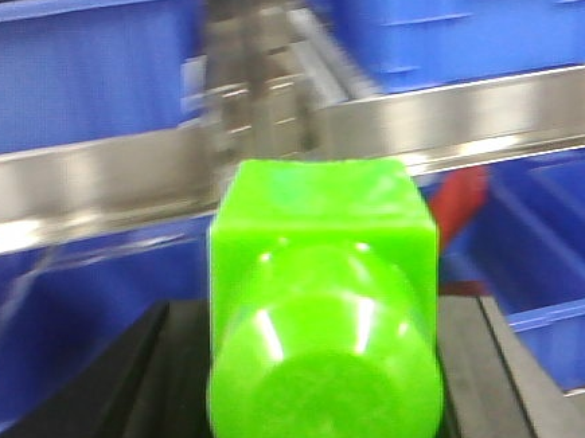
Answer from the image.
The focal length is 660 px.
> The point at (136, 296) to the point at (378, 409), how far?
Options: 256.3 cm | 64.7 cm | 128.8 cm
128.8 cm
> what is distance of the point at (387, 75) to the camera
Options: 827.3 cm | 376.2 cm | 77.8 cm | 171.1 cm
77.8 cm
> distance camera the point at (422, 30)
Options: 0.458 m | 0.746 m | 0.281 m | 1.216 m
0.746 m
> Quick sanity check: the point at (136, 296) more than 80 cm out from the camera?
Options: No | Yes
Yes
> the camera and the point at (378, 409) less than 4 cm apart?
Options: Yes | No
No
